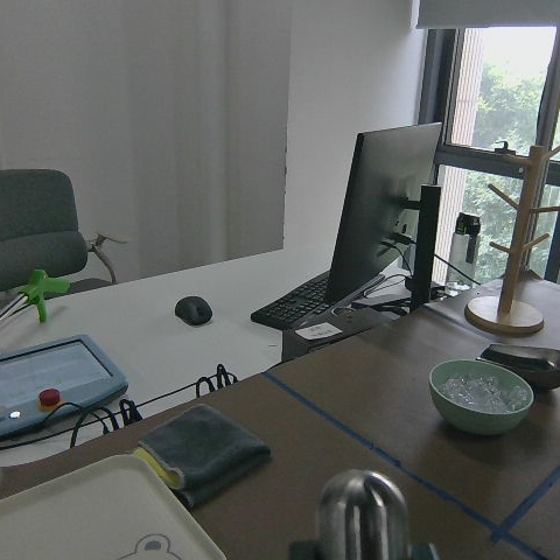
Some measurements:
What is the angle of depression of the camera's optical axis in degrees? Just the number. 21
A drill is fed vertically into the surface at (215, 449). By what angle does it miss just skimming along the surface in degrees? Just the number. 86
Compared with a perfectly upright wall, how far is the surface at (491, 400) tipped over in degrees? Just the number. 82
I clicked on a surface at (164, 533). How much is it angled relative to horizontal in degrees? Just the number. 1
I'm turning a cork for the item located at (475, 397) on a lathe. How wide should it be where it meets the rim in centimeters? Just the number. 12.7
